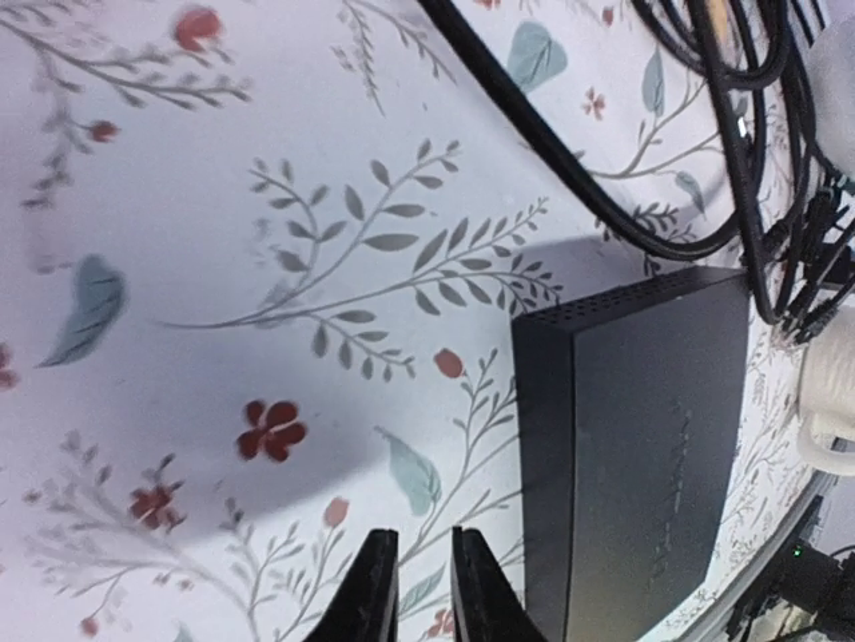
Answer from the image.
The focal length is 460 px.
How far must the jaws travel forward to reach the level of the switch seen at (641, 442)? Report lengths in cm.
3.1cm
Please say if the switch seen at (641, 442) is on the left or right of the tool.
right
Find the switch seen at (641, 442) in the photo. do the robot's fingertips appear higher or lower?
lower
